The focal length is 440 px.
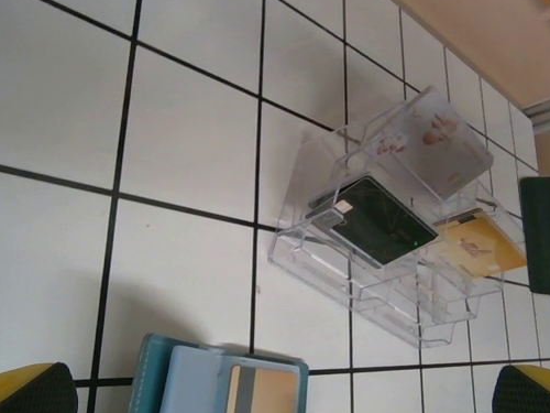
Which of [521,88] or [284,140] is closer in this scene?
[284,140]

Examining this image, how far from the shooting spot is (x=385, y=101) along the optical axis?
1.481 ft

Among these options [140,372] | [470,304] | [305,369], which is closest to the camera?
[140,372]

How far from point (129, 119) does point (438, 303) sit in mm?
342

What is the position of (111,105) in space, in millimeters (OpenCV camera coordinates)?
(-94, -58, 254)

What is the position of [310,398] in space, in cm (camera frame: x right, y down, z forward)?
(2.6, 13.7, 30.4)

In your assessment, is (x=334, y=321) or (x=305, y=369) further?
(x=334, y=321)

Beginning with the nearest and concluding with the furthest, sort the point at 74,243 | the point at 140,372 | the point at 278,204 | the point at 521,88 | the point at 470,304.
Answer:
the point at 140,372
the point at 74,243
the point at 278,204
the point at 470,304
the point at 521,88

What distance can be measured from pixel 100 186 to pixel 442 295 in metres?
0.354

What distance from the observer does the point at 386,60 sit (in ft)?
1.540

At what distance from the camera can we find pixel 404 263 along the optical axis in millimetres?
406

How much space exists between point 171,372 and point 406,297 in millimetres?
267

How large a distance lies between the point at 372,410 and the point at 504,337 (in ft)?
0.897

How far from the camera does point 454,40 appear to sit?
1.954ft

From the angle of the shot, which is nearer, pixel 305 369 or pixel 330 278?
pixel 305 369

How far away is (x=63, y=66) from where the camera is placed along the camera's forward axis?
24.0 cm

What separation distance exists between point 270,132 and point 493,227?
18.4cm

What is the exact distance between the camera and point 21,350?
198 mm

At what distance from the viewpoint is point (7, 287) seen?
200 millimetres

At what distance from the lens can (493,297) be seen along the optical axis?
1.724 ft

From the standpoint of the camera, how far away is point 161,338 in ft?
0.649

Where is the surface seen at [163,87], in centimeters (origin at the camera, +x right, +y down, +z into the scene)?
(-7.1, -7.5, 28.0)

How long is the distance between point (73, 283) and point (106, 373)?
49 mm
